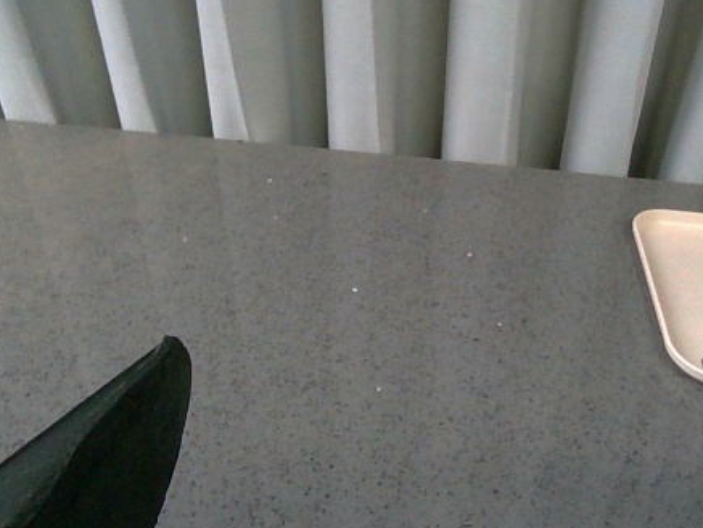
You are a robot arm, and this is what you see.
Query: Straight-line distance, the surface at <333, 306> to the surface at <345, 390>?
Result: Just about 0.087 metres.
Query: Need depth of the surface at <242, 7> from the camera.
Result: About 0.632 metres.
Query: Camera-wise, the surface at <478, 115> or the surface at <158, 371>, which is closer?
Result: The nearer one is the surface at <158, 371>.
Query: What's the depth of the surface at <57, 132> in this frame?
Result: I'd estimate 0.768 metres.
